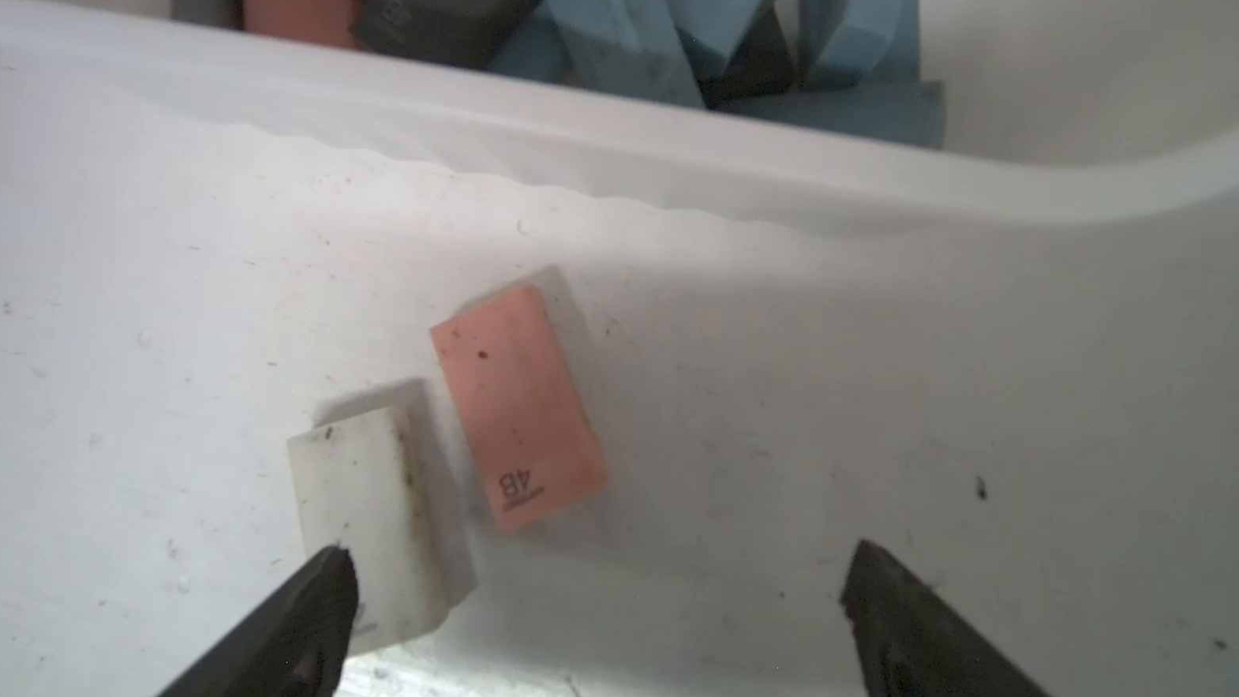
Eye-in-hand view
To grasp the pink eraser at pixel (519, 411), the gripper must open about 1.0 inches.
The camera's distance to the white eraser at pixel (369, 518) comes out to 4.4 inches.
